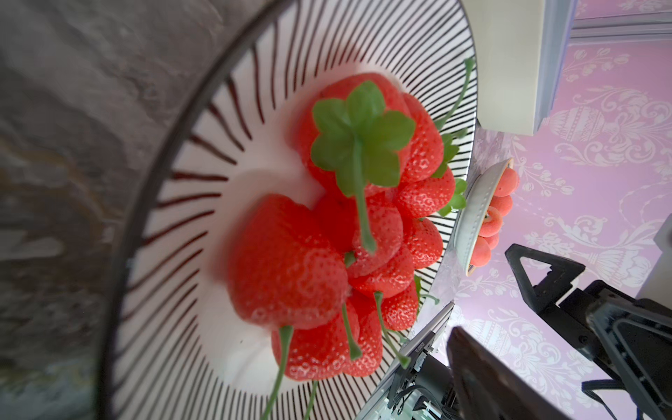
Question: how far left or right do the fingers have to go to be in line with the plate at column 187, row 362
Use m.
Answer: 0.047 left

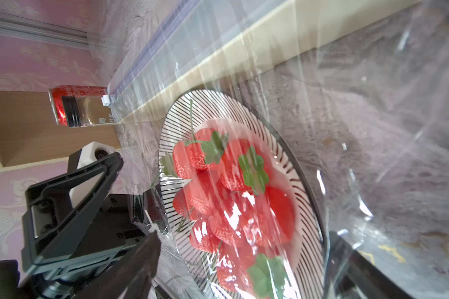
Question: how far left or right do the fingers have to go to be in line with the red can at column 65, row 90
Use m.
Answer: 0.280 left

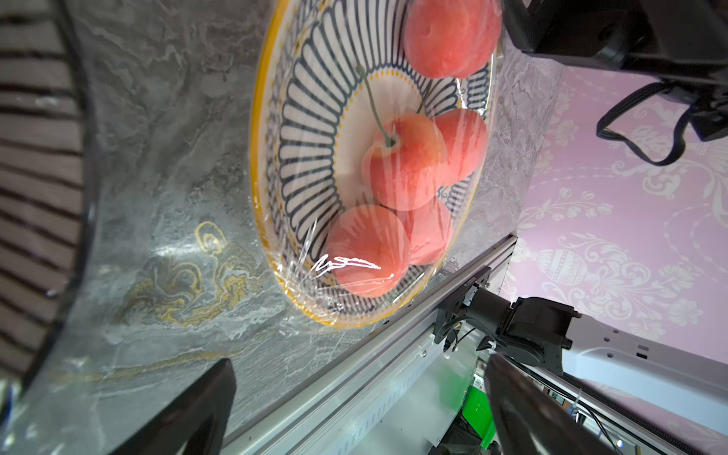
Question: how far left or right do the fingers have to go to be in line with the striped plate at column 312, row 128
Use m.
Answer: 0.024 left

